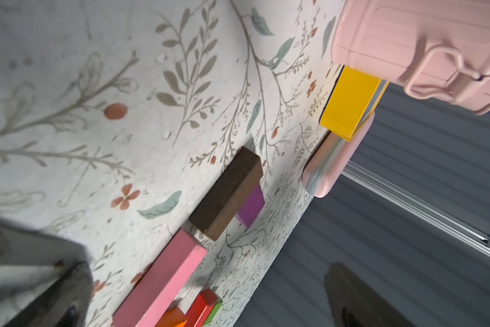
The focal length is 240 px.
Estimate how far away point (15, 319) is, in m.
0.066
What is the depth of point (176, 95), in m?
0.095
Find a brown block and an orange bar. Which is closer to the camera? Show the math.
Brown block: pixel (224, 199), depth ≈ 15.2 cm
Orange bar: pixel (168, 326), depth ≈ 18.3 cm
Compare the depths: 15.2 < 18.3
Closer: brown block
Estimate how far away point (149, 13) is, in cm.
7.1
